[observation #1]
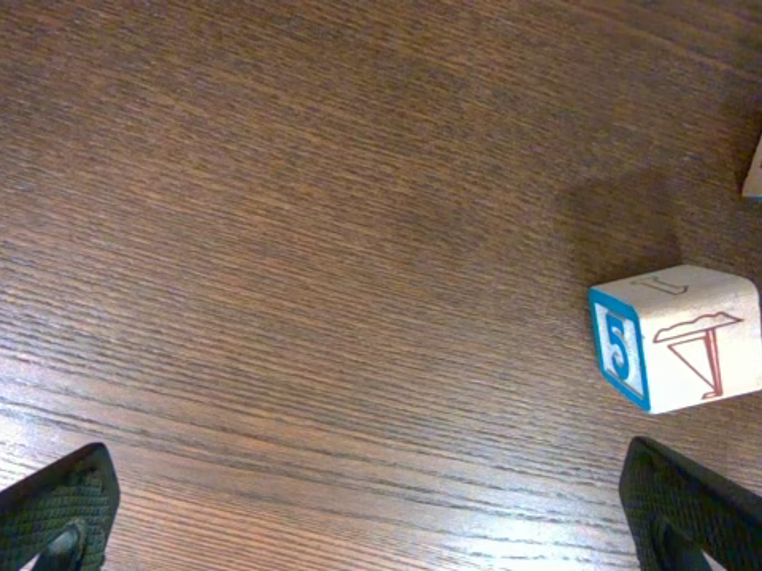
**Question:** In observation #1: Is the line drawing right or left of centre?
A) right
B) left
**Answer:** A)

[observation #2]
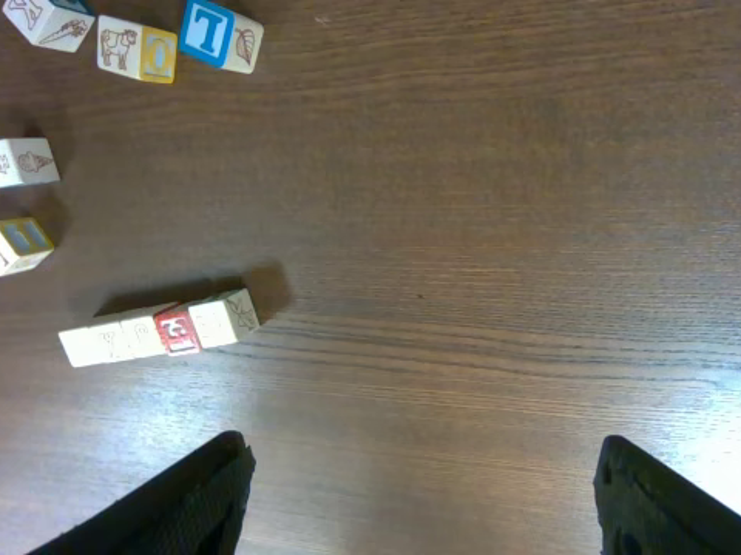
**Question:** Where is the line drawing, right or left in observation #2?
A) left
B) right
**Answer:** A)

